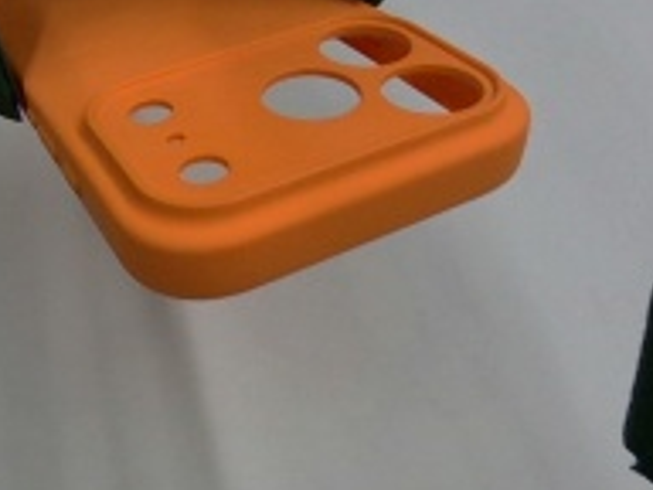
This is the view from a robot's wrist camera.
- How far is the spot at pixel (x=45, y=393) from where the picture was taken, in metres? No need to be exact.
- 0.20m
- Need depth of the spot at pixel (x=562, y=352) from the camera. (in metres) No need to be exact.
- 0.28m
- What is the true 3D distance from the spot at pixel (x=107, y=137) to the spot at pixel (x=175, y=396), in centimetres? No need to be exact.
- 12cm
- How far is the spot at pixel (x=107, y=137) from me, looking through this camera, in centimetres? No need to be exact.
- 12cm
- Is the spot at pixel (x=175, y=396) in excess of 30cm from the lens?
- no
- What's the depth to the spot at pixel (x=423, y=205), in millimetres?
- 123mm
